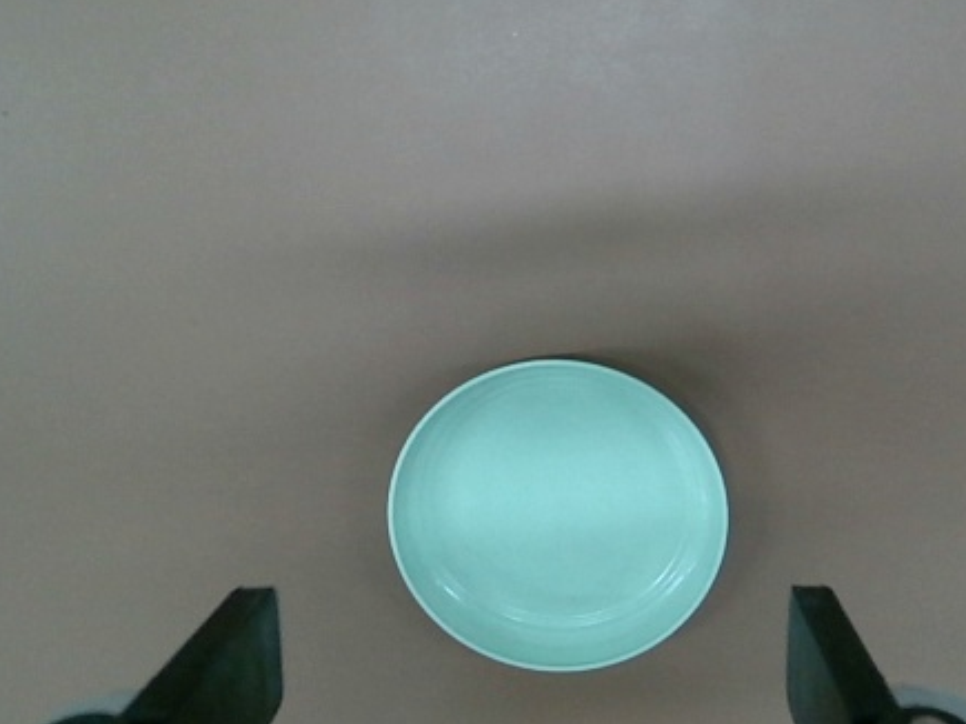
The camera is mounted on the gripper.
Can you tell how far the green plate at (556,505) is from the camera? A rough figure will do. The depth is 52 centimetres.
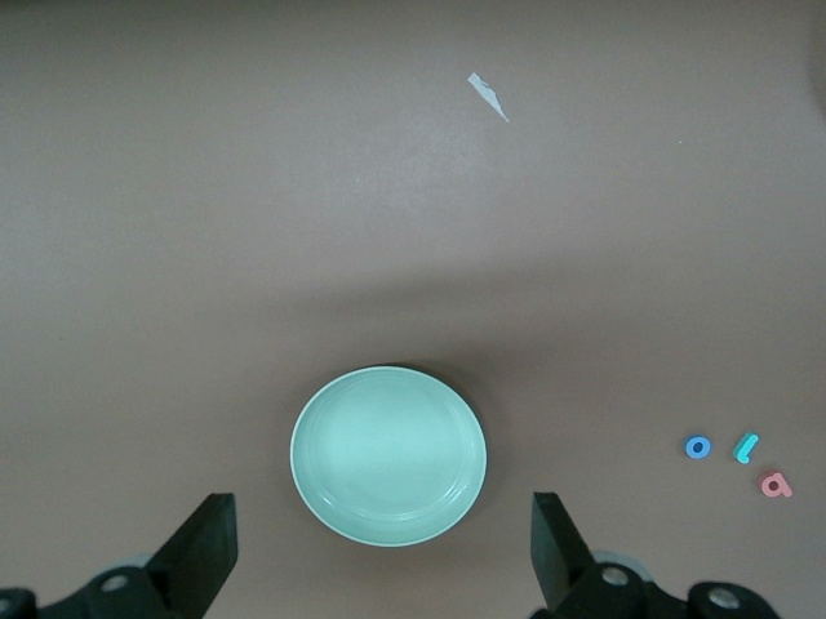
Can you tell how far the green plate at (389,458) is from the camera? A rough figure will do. The depth is 53 centimetres.
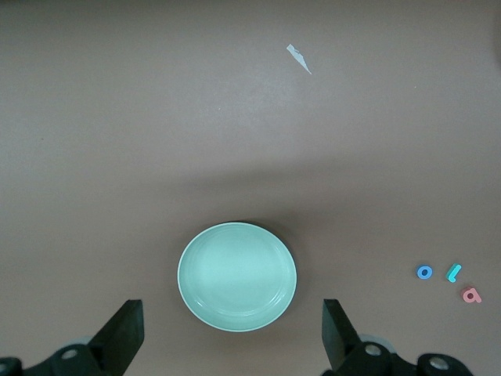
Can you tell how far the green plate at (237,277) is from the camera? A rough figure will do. The depth is 53 centimetres.
